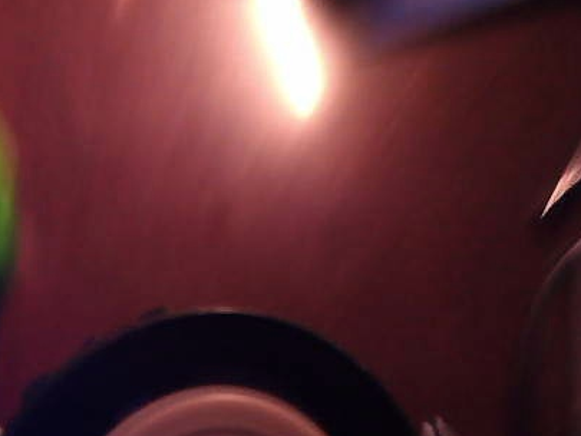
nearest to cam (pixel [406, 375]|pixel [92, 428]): pixel [92, 428]
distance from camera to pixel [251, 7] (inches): 10.7
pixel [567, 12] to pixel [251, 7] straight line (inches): 5.9
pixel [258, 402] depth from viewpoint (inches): 3.7
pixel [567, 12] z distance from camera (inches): 12.0
